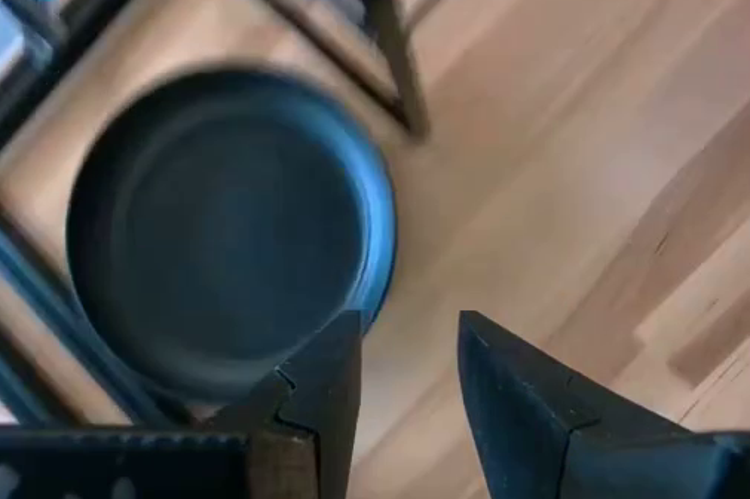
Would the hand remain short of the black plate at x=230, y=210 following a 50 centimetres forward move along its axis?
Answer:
No
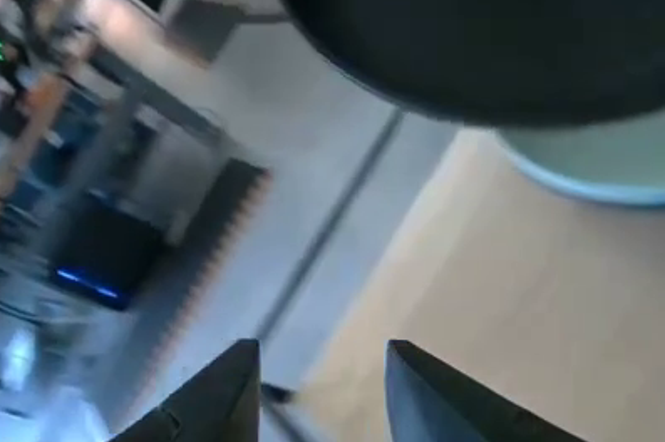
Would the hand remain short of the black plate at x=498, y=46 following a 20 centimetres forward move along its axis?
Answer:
No
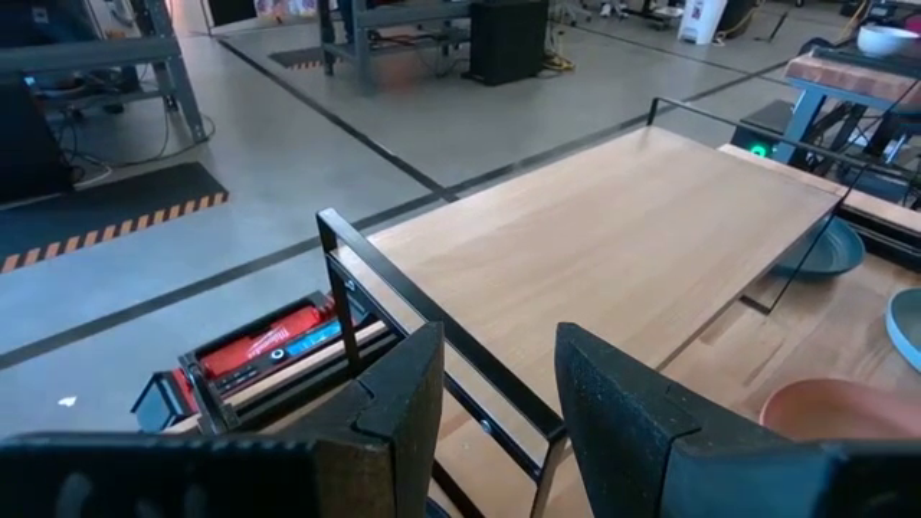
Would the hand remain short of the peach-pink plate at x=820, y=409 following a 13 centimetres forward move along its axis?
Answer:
Yes
